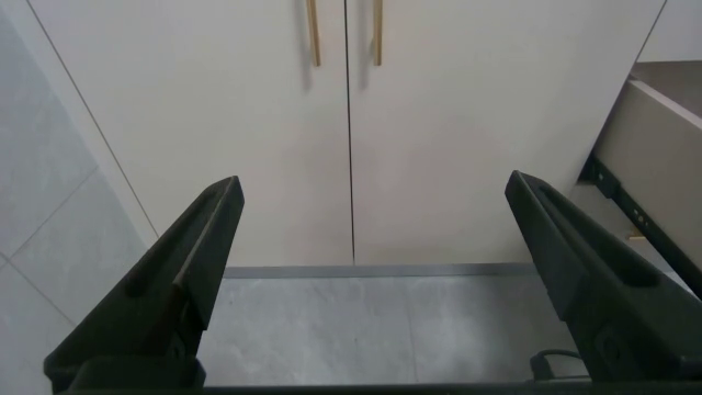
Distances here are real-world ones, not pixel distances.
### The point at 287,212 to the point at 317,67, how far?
Around 28.9 cm.

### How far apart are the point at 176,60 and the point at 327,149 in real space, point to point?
About 25.7 cm.

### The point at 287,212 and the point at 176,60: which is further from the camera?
The point at 287,212 is further away.

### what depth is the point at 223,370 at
About 73.3 cm.

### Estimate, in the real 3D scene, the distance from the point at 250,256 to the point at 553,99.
Looks like 63.8 cm.

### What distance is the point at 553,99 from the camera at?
53.3 cm, roughly.

